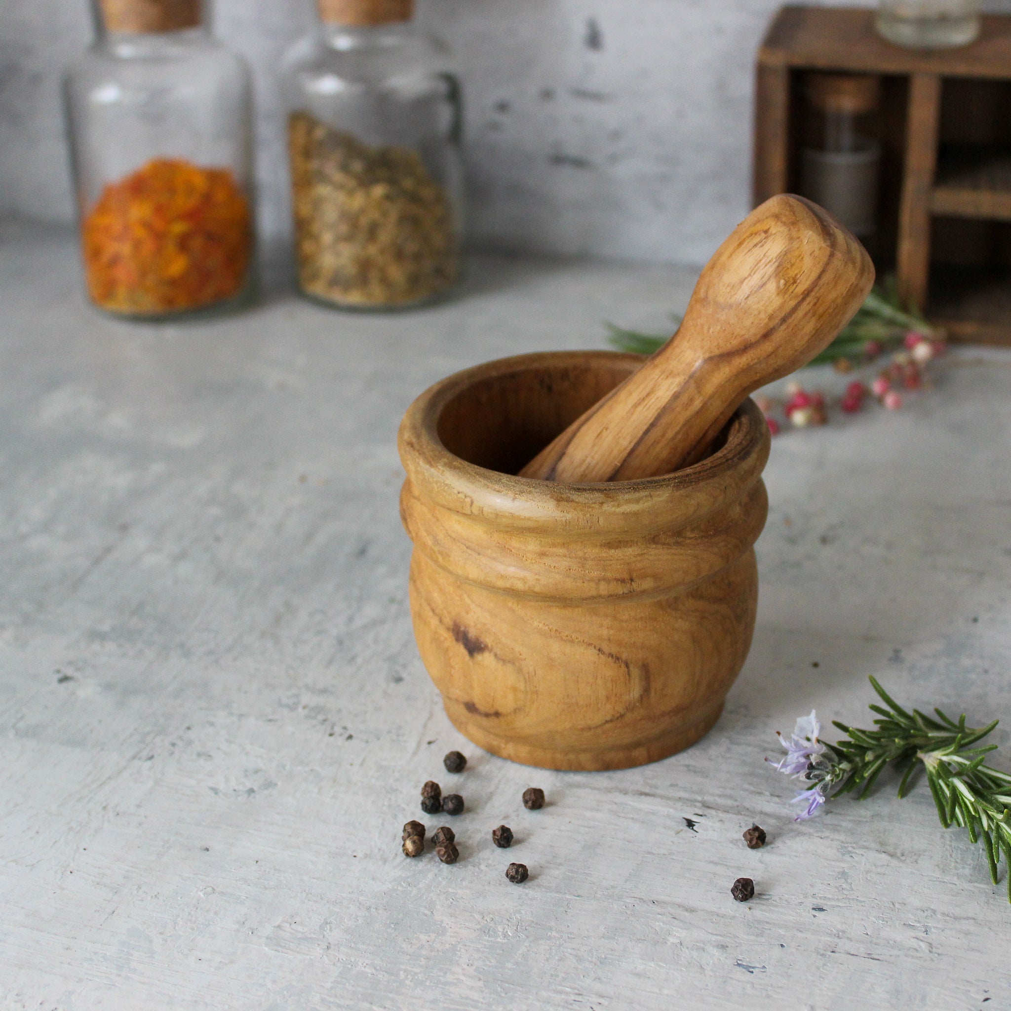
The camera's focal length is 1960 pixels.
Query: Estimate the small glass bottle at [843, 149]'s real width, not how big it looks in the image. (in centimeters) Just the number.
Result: 3.0
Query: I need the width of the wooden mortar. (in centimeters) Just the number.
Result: 9.8
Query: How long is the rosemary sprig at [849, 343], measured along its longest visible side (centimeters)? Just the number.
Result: 11.9
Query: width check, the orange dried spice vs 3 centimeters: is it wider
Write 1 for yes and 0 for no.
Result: 1
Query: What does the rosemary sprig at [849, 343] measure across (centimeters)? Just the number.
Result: 3.3
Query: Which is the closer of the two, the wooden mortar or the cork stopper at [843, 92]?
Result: wooden mortar
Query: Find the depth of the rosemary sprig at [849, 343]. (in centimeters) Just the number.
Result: 71.5
